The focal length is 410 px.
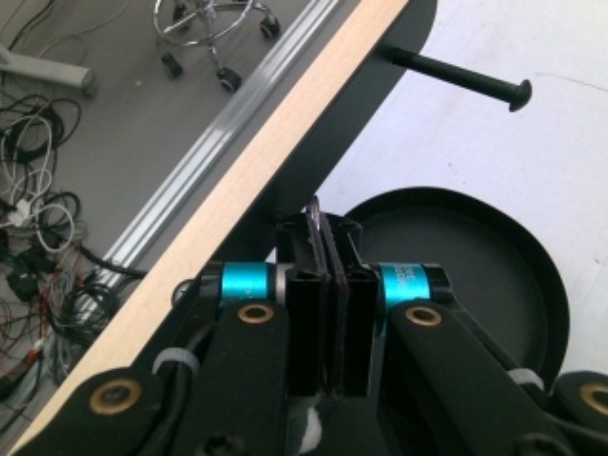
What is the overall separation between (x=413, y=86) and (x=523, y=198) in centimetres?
12.6

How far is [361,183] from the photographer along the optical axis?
0.33 metres

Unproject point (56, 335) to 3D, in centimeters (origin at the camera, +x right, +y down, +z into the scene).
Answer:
(-65.2, 28.3, 103.6)

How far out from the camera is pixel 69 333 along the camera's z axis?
1032mm

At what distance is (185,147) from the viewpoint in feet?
3.89

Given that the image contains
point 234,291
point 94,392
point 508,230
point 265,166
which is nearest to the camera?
point 94,392

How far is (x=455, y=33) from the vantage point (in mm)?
362

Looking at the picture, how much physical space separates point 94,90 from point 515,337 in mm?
1444

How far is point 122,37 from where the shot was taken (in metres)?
1.39

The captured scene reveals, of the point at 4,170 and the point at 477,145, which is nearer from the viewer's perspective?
the point at 477,145

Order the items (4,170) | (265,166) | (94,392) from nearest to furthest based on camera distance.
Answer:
(94,392)
(265,166)
(4,170)

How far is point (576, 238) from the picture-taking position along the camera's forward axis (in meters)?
0.28

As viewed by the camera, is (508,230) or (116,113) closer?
(508,230)

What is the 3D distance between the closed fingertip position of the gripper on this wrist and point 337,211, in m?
0.21

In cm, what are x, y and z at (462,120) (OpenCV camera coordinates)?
(12.3, -8.4, 33.1)

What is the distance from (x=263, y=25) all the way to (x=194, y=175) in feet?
1.71

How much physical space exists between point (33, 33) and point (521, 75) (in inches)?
69.80

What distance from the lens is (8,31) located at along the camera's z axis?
1.52 meters

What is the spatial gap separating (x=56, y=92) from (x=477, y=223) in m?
1.50

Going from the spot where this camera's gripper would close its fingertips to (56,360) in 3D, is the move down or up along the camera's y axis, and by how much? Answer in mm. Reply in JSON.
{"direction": "down", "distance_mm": 334}

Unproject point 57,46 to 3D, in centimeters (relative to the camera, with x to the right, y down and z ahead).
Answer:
(-89.7, -66.2, 143.3)

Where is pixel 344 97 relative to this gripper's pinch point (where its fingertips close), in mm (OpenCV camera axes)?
(10, -46, 8)

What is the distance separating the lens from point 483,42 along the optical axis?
0.35 meters

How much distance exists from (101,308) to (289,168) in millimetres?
1092

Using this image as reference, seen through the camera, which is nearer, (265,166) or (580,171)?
(580,171)

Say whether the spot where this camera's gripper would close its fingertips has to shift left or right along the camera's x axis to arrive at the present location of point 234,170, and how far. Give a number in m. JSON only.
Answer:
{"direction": "left", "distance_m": 0.065}

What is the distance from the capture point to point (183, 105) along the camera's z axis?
4.060 feet
